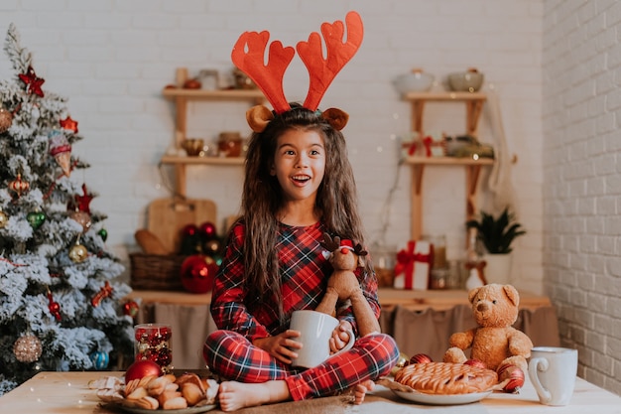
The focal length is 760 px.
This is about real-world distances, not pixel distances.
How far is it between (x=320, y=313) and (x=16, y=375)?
144 cm

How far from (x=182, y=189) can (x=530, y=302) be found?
1.67m

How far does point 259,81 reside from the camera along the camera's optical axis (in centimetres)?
202

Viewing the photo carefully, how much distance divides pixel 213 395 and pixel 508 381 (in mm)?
664

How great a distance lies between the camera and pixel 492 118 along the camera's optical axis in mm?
3646

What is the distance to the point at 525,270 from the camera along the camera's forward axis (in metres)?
3.70

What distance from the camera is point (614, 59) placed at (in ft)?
9.30

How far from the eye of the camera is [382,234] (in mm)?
3713

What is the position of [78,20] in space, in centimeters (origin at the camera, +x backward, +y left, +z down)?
(-365, 111, -89)

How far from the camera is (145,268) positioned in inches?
132

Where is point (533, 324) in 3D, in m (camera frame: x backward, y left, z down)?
(-3.18, -0.93, 0.49)

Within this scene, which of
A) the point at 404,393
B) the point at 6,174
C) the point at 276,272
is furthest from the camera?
the point at 6,174

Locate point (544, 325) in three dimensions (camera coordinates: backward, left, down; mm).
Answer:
(-3186, -978, 494)

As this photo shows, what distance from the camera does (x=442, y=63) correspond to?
3693mm

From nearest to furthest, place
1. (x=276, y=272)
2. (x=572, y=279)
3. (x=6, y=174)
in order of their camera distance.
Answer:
(x=276, y=272)
(x=6, y=174)
(x=572, y=279)

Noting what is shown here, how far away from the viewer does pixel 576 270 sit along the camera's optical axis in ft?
10.6

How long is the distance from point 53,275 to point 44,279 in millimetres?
146

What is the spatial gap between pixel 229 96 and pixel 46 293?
1328 millimetres

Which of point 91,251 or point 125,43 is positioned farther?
point 125,43

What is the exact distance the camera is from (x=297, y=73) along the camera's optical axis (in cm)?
367

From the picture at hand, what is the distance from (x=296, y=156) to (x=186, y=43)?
194 cm

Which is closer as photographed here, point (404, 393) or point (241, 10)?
point (404, 393)

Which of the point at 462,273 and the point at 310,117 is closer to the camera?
the point at 310,117
